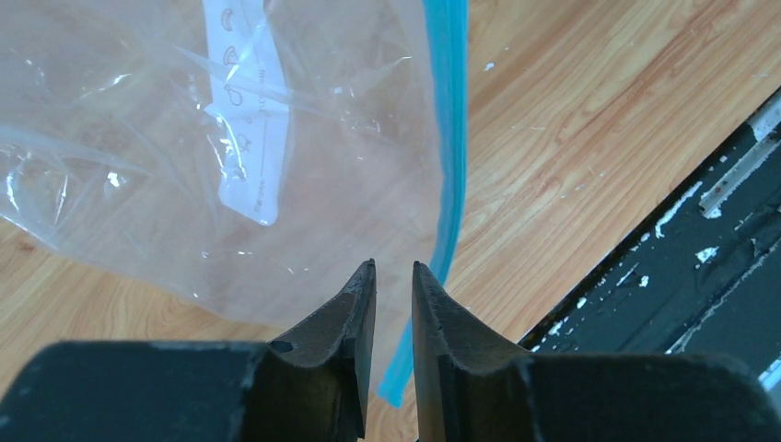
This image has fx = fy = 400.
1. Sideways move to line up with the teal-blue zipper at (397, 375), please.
right by 0.1 centimeters
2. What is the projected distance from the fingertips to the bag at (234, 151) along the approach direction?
approximately 10.6 centimeters
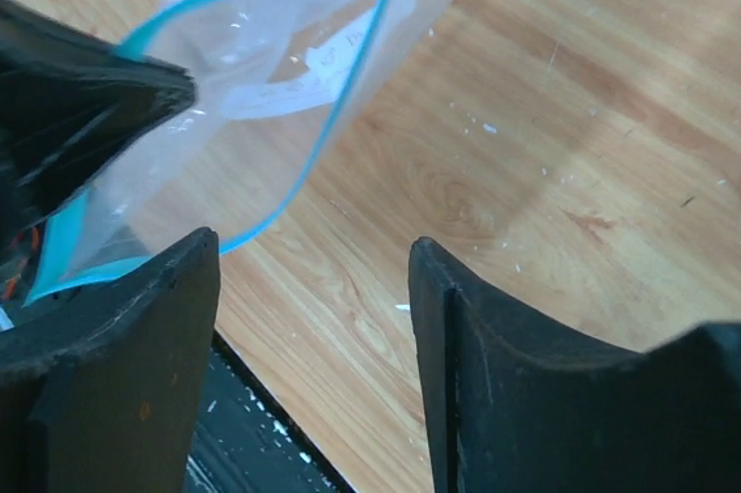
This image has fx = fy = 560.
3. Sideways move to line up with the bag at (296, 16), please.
left by 2.1 centimeters
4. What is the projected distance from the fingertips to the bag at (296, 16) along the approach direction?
approximately 24.3 centimeters
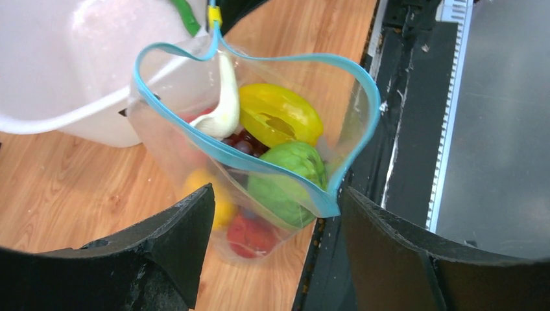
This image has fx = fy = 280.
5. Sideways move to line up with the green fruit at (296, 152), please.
right by 1.4 centimeters
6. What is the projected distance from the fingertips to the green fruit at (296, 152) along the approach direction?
approximately 6.3 centimeters
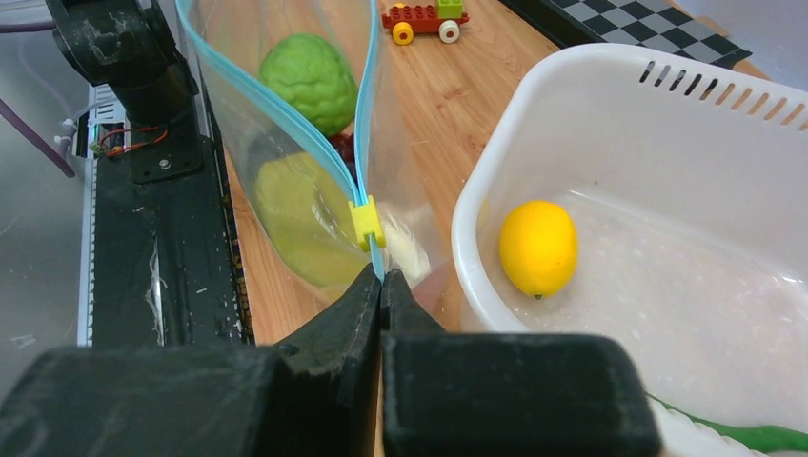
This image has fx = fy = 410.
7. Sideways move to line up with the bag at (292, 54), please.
left by 6.0 centimeters
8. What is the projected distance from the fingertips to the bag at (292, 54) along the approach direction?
approximately 15.9 centimeters
